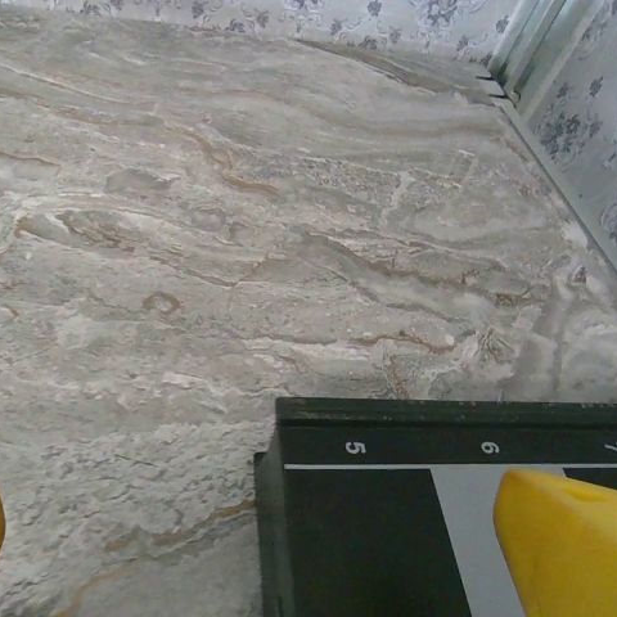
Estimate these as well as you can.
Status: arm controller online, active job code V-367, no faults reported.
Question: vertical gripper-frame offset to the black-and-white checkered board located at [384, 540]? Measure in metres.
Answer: Down 0.032 meters.

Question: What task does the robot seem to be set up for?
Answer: Probably moving board game pieces

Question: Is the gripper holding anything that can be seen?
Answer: Nothing that can be seen

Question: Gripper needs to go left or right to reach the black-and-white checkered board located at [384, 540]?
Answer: Right.

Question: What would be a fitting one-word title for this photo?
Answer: Chessboard

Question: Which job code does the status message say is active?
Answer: The active job code is V-367.

